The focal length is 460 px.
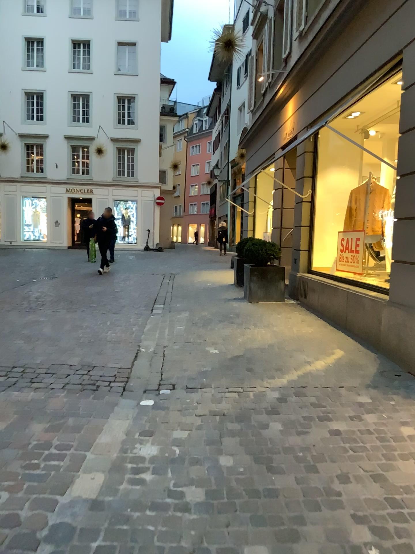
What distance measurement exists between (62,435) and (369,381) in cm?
240

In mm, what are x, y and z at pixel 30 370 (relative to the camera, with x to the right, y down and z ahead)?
(-1444, 811, 3770)

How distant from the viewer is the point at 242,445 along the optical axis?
2.63 m

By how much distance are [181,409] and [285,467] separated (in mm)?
957

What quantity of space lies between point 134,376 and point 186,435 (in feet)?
3.61

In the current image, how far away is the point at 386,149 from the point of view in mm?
4414

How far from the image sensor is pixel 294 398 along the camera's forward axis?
3.36 m

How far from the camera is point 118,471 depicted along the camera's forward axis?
7.60 feet

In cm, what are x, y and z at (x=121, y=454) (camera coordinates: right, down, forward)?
(-46, 99, 249)

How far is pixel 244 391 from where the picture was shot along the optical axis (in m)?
3.49

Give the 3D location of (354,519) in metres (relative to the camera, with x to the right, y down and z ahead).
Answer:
(0.63, 1.06, 1.97)

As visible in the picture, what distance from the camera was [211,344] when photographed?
4781 millimetres

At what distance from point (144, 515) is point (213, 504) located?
31 centimetres

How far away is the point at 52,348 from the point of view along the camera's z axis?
14.4 ft

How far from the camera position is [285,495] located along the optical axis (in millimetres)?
2143

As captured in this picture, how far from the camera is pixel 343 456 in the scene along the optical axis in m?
2.49
